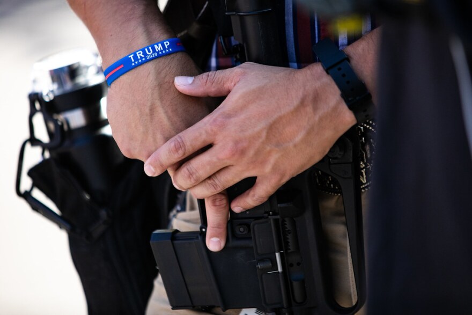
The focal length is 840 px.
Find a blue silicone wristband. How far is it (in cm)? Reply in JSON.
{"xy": [142, 57], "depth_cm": 68.9}
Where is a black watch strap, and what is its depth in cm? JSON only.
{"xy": [346, 80], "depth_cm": 60.6}
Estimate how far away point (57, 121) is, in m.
0.916
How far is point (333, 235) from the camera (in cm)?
70.7
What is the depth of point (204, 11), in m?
0.753
